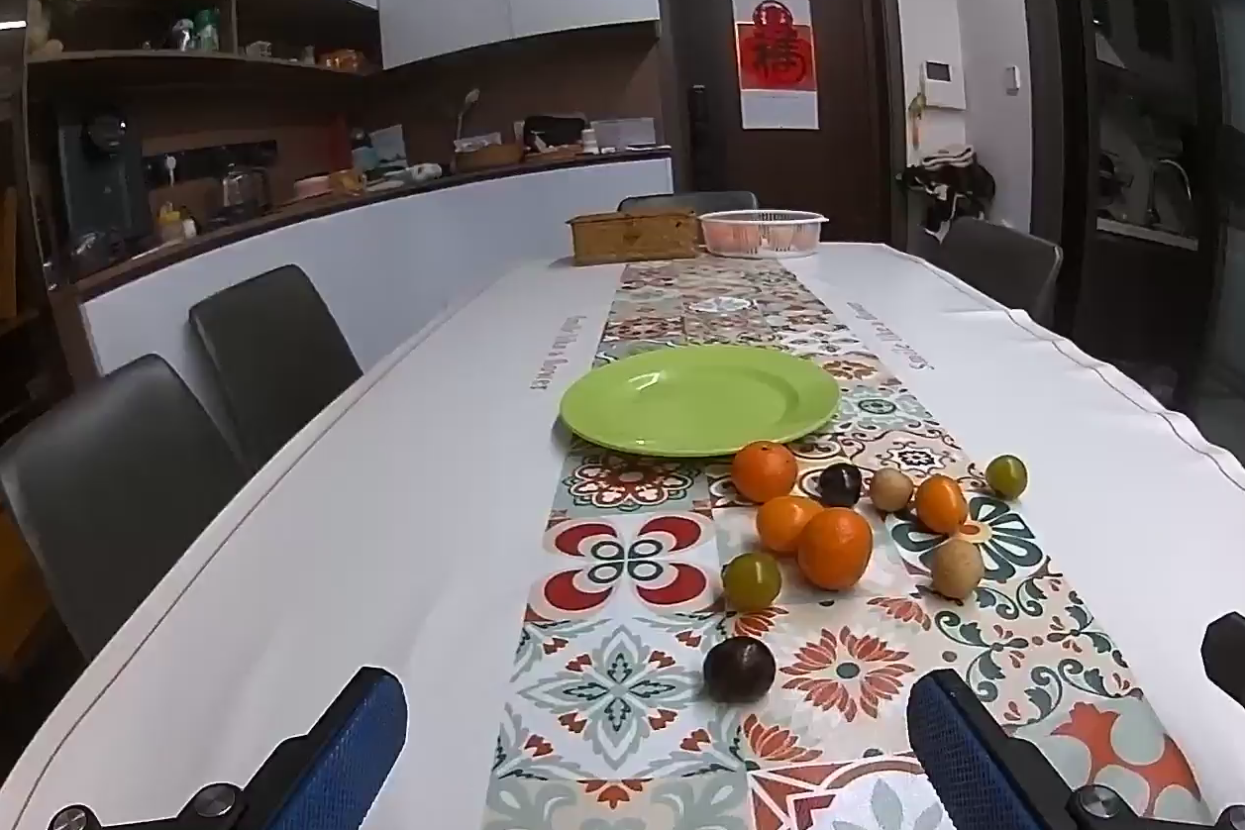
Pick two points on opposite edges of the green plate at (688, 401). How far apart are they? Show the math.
True span: about 21.6 cm
Opposite edges: (560, 409), (838, 392)
Apparent span = sqrt((838 - 560)^2 + (409 - 392)^2) = 279 px
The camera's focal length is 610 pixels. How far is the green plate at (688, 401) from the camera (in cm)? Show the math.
Depth = focal length * true span / apparent span = 610 * 21.6 / 279 = 47.2 cm
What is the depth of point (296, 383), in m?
1.03
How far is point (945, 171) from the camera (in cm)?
188.4
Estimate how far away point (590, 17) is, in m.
1.58
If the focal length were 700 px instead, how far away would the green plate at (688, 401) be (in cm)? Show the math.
Depth = focal length * true span / apparent span = 700 * 21.6 / 279 = 54.2 cm
